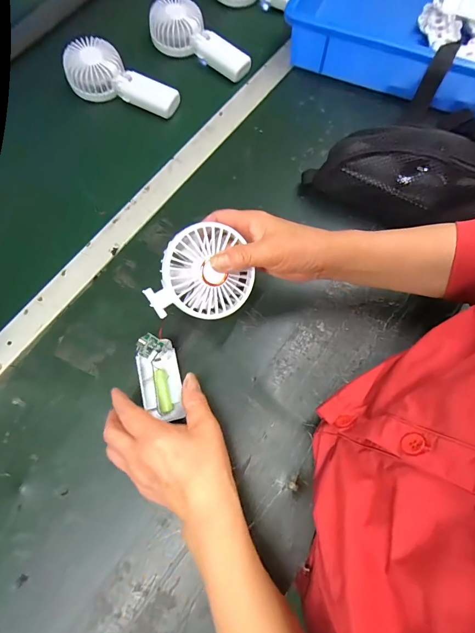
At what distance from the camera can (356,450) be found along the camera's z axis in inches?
10.84

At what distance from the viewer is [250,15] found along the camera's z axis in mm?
636

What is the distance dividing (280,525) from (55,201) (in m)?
0.734

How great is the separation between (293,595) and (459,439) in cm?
27.7

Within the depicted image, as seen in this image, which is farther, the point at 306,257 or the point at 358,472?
the point at 306,257

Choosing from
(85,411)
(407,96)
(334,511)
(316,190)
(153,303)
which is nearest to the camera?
(334,511)

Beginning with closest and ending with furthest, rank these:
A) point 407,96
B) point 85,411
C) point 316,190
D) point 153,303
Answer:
1. point 153,303
2. point 85,411
3. point 316,190
4. point 407,96

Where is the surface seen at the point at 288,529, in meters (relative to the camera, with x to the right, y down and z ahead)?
(0.052, 0.219, 0.350)

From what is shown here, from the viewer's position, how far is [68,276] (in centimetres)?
44.7

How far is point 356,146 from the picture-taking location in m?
0.415

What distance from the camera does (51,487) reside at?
1.213 ft

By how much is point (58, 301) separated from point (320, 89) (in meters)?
0.506

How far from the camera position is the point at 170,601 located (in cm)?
33.5

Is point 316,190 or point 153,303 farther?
point 316,190

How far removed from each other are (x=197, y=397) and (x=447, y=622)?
0.751ft

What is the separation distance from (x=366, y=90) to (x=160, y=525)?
2.172ft

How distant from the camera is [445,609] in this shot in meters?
0.155

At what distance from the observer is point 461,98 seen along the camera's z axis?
0.472 metres

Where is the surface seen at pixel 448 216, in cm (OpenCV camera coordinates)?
(26.0, -12.2, 41.9)

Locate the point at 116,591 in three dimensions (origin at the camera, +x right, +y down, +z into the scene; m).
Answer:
(-0.122, 0.276, 0.343)

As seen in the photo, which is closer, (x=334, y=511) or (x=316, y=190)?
(x=334, y=511)

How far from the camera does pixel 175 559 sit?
0.348m

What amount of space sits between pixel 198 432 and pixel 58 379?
209mm
